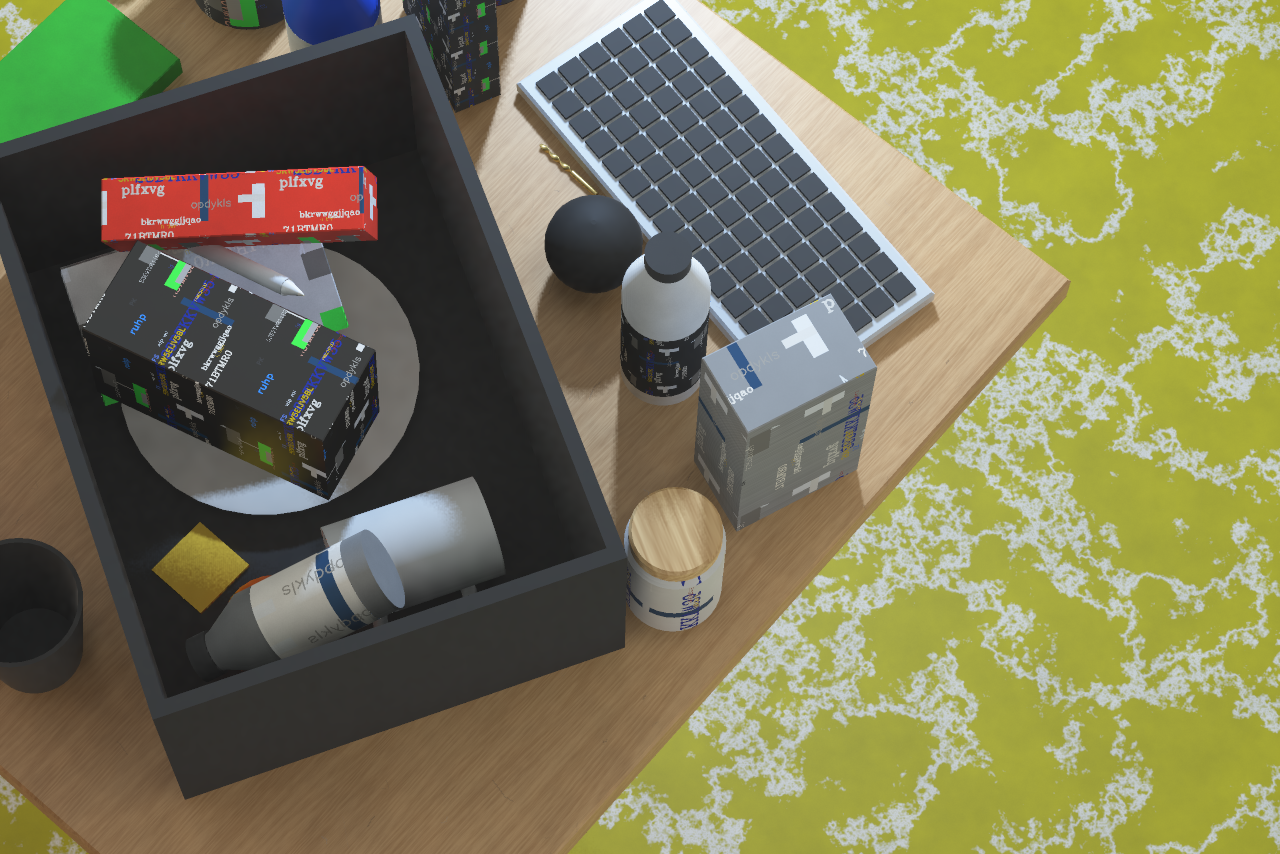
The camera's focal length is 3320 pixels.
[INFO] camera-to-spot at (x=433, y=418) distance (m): 2.23
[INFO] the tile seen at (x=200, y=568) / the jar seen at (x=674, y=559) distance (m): 0.33
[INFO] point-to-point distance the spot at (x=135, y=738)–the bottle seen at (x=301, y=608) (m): 0.18
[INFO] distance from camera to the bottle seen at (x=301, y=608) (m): 2.04
